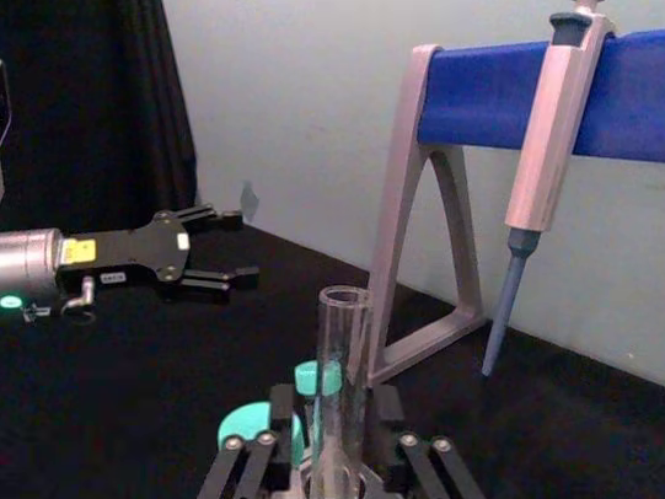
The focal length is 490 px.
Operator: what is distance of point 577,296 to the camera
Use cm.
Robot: Estimated at 45.0 cm.
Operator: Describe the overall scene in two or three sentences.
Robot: A black work surface stands against a pale wall, with a dark curtain at the left. A pipette hangs from a stand with a blue crossbar on the right, and a second robot gripper reaches in from the left. In the foreground, a clear tube stands upright between the near gripper's fingers, with teal-coloured items behind it.
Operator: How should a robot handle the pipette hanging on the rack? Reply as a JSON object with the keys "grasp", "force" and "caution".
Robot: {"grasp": "around the thick handle", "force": "gentle but firm", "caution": "lift it clear of the rack and keep the thin lower end from hitting anything"}
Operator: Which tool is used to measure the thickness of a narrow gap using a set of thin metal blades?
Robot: A feeler gauge
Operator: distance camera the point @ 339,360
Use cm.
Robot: The point @ 339,360 sits about 13.9 cm away.
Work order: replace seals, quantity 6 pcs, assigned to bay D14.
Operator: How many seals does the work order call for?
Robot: 6 pcs
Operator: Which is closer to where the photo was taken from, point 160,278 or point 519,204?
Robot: That would be point 519,204.
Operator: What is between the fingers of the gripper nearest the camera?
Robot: A clear, open-topped tube
